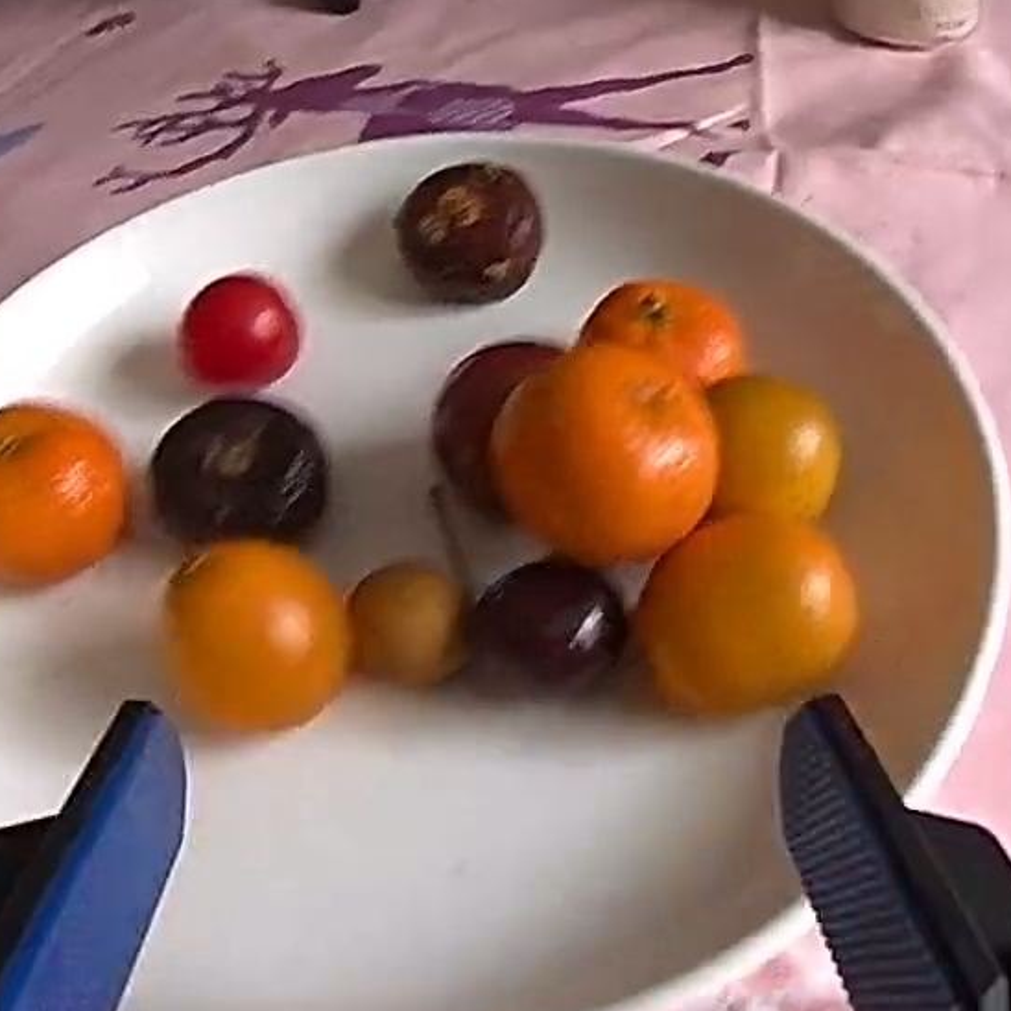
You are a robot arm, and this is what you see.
Would the horizontal pixel coordinate of the centre be larger than that of the red cherry tomato near (244,329)?
yes
If the robot turns its camera a little to the left, does the red cherry tomato near (244,329) move toward the middle of the view?
yes
